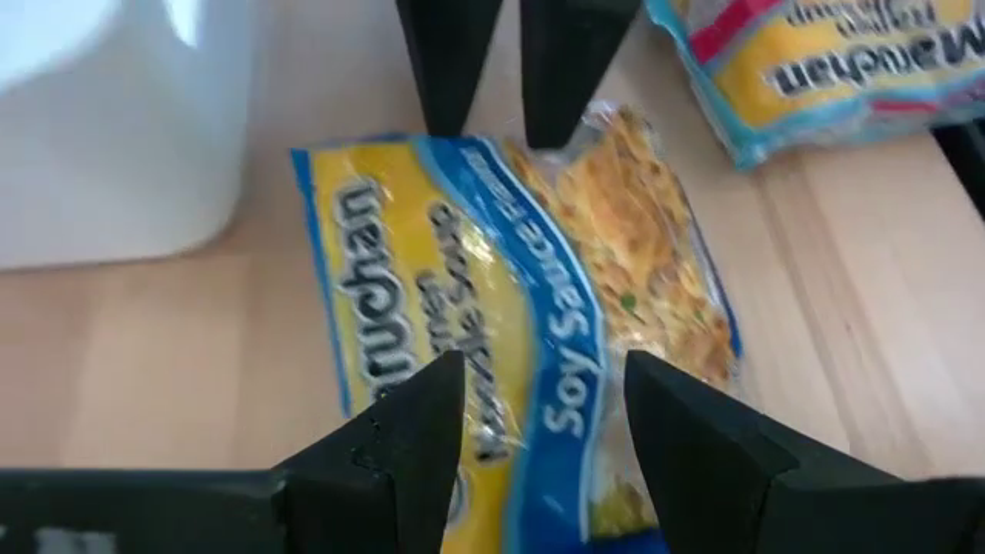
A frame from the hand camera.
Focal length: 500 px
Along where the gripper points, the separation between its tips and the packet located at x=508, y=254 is 25 mm.
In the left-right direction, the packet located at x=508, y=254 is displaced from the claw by 7 mm left.
